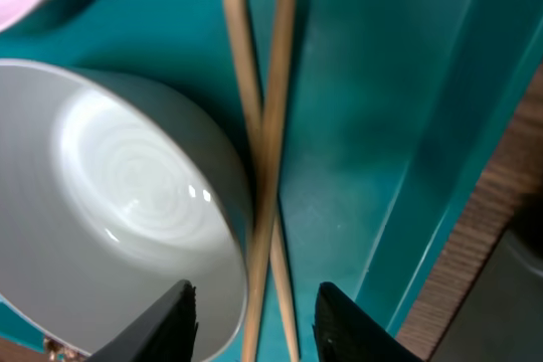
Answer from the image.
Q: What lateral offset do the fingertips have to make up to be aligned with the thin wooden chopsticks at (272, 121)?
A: right by 0.6 cm
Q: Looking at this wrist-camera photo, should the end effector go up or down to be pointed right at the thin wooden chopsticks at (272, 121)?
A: up
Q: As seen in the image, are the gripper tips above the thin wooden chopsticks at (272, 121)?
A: no
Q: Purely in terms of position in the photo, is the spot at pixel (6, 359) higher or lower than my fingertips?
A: lower
